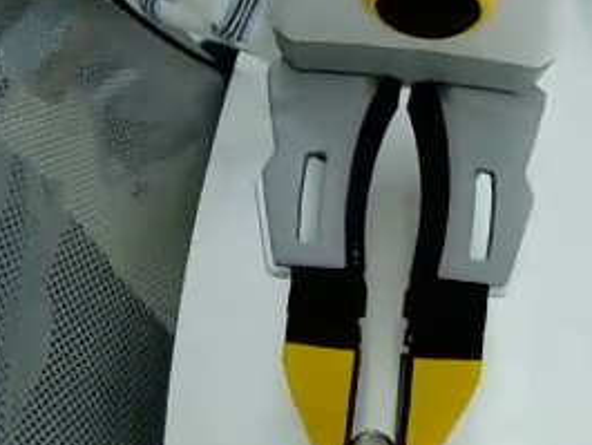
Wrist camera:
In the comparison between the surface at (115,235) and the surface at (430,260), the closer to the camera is the surface at (430,260).
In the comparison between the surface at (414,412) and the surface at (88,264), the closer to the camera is the surface at (414,412).
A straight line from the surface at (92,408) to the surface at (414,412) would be 17.7 cm long.
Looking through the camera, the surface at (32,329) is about 21.2 cm away.
